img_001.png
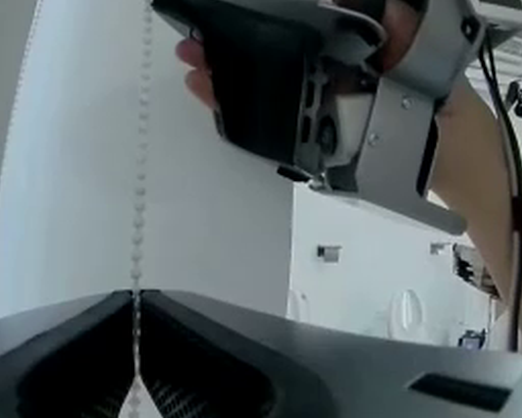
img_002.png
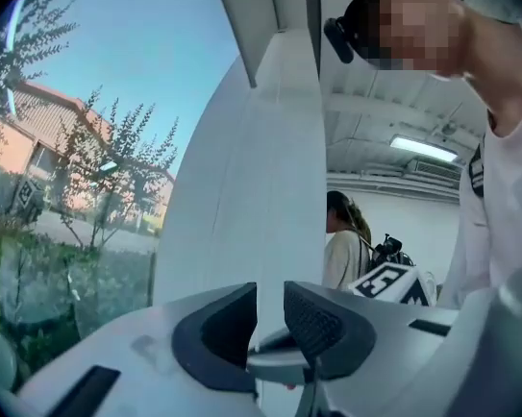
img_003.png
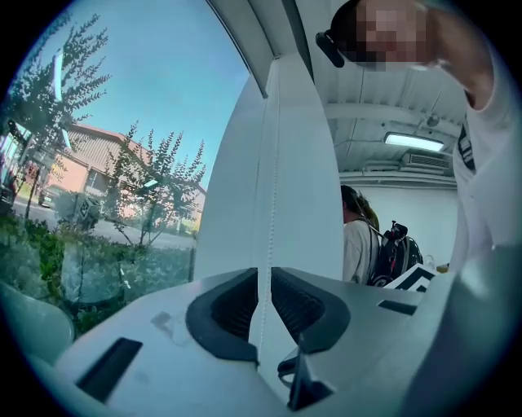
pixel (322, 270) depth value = 20.0 centimetres
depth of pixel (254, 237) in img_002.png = 25.8 centimetres
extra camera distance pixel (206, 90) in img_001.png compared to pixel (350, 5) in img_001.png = 3.2 centimetres
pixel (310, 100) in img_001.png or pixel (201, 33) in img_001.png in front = pixel (201, 33) in img_001.png
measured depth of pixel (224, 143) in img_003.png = 40.2 centimetres
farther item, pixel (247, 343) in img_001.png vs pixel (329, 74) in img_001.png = pixel (329, 74) in img_001.png
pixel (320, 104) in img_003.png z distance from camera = 29.4 centimetres
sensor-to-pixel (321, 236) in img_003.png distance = 21.6 centimetres
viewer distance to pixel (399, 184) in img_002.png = 197.7 centimetres
